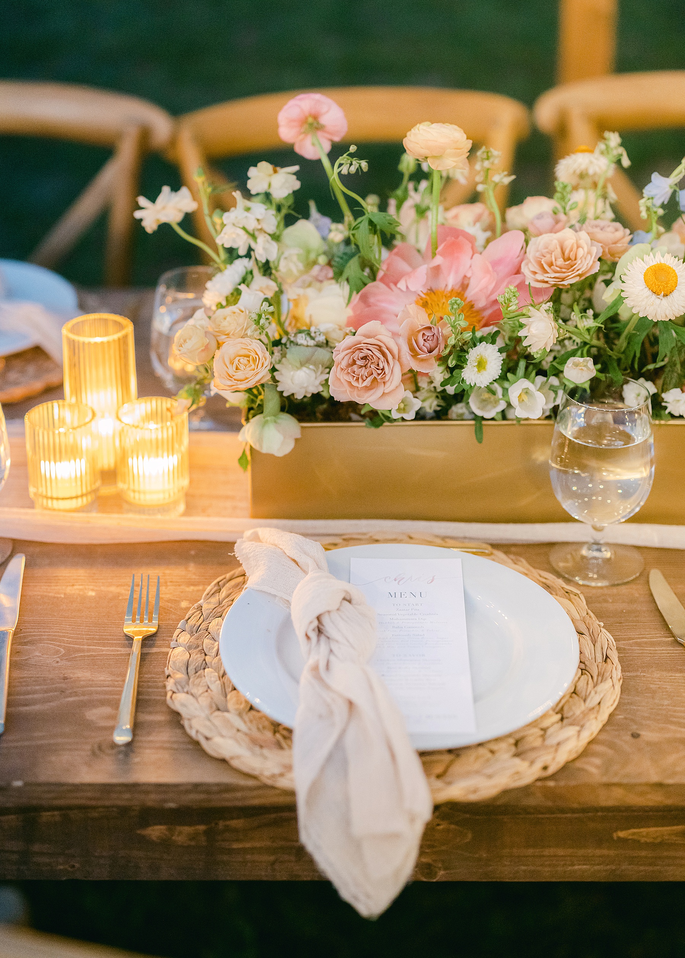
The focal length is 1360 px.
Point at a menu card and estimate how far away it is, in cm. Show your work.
Location: (421, 639)
Endpoints: (400, 558), (445, 731)
Size in the image = √((445 − 400)² + (731 − 558)²) = 179 px
Real size ≈ 13.9 cm
Depth = focal length × real size / size in the image = 1360 × 13.9 / 179 = 105.6 cm
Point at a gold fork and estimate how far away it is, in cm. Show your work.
Location: (137, 636)
Endpoints: (121, 743), (148, 577)
Size in the image = √((148 − 121)² + (743 − 577)²) = 168 px
Real size ≈ 12.7 cm
Depth = focal length × real size / size in the image = 1360 × 12.7 / 168 = 102.8 cm
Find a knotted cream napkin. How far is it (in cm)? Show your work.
Location: (342, 730)
Endpoints: (293, 534), (385, 908)
Size in the image = √((385 − 293)² + (908 − 534)²) = 385 px
Real size ≈ 26.1 cm
Depth = focal length × real size / size in the image = 1360 × 26.1 / 385 = 92.2 cm
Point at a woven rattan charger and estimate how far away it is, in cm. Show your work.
Location: (443, 767)
Endpoints: (167, 687), (615, 706)
Size in the image = √((615 − 167)² + (706 − 687)²) = 448 px
Real size ≈ 32.6 cm
Depth = focal length × real size / size in the image = 1360 × 32.6 / 448 = 99.0 cm
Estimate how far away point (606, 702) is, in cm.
100.6
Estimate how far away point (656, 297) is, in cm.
108.0
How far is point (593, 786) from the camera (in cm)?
96.1
